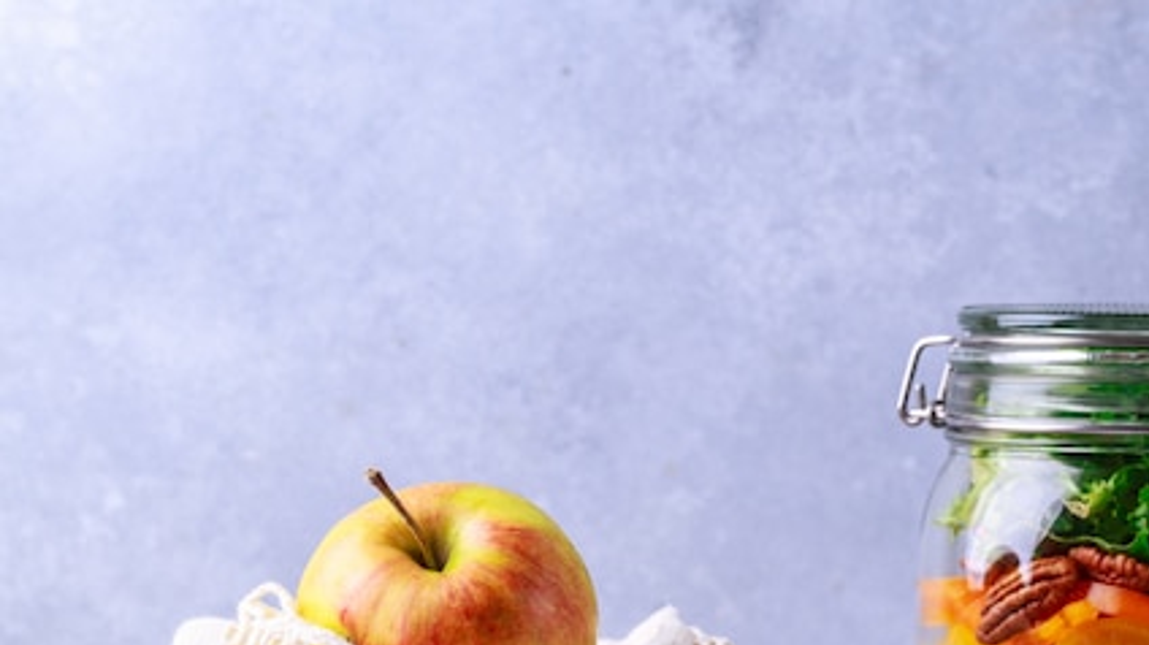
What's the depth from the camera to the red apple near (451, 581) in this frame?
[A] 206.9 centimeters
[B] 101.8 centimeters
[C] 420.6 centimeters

B

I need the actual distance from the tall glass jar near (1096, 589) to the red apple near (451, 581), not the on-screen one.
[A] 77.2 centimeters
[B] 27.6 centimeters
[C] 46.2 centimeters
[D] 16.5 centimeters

D

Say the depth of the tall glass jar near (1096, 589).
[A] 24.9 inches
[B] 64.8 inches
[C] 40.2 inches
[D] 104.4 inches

C

